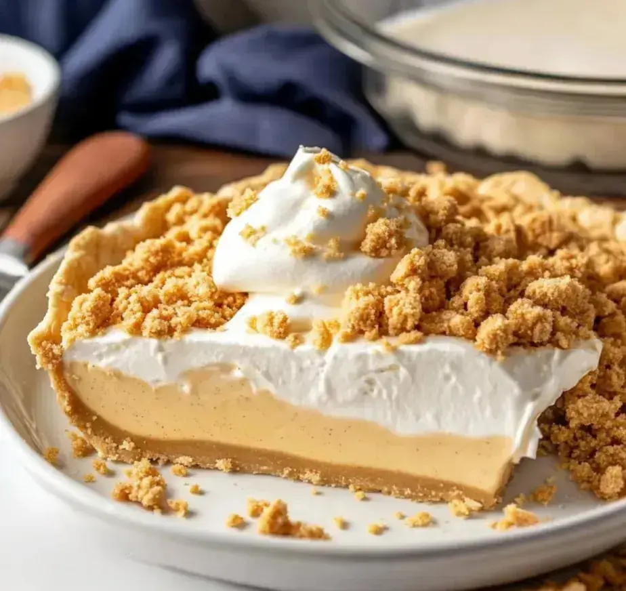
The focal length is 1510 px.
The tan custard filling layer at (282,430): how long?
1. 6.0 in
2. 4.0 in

2.

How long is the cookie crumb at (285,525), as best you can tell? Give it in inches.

0.6 in

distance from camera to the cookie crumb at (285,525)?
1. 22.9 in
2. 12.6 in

2.

